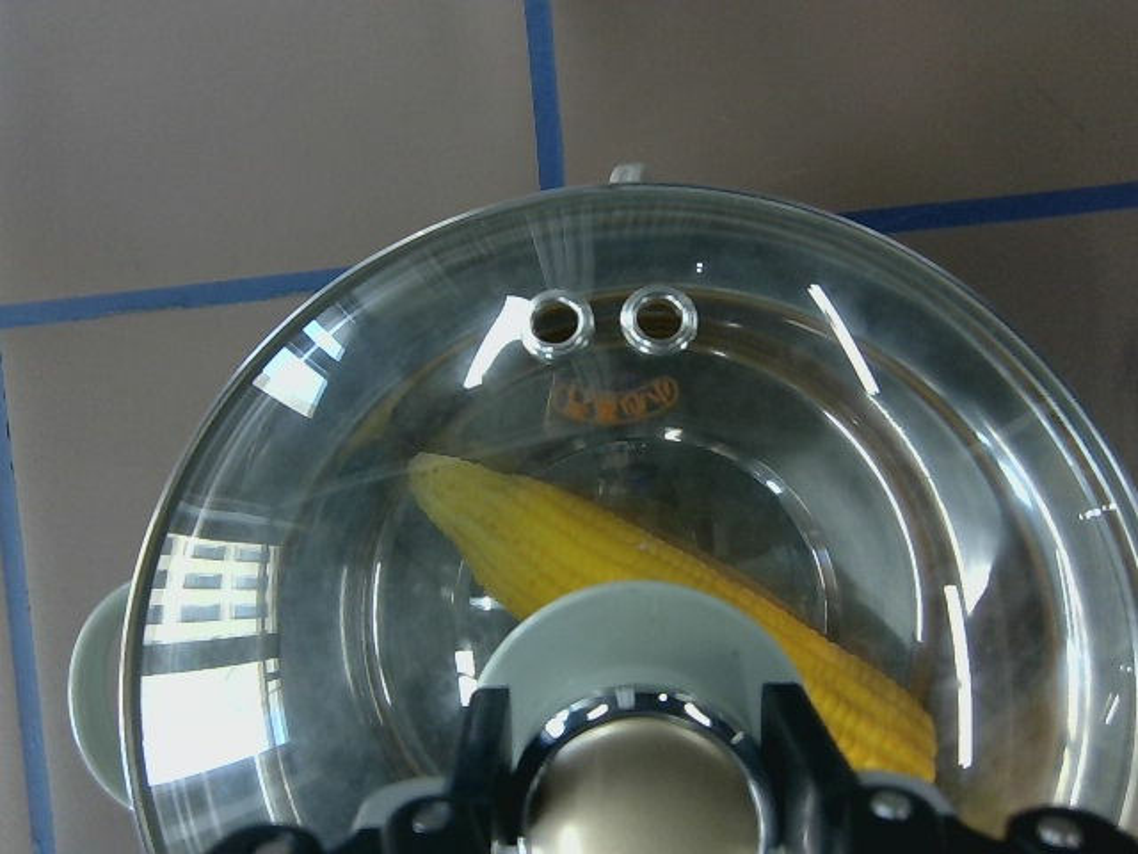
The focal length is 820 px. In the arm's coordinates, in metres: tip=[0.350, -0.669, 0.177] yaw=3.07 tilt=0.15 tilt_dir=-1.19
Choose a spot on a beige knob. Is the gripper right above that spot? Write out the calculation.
Beige knob: pixel (641, 803)
Spot straight below the gripper: (635, 730)
Offset right in the image ~ 0.001 m
Offset up in the image ~ -0.002 m
Image right, in the arm's axes = (cos(yaw), sin(yaw)) = (cos(3.07), sin(3.07)) = (-0.997, 0.072)
Image up, in the arm's axes = (-sin(yaw), cos(yaw)) = (-0.072, -0.997)
Move = offset right * image right + offset up * image up = 0.001 * (-0.997, 0.072) + (-0.002) * (-0.072, -0.997) = (-0.001, 0.002) m
Target = tip + move = (0.350, -0.669) + (-0.001, 0.002) = (0.349, -0.667) m
Distance to move = sqrt((-0.001)**2 + 0.002**2) = 0.002 m
Lined up (within 0.02 m)? 0.002 < 0.02, so yes
